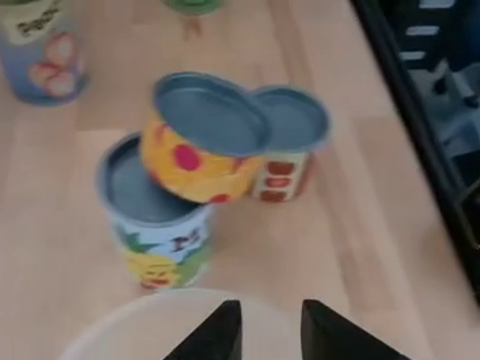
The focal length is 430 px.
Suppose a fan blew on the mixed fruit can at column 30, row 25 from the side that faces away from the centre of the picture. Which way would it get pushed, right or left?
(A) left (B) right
B
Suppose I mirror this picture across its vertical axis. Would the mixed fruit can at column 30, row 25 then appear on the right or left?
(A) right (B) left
A
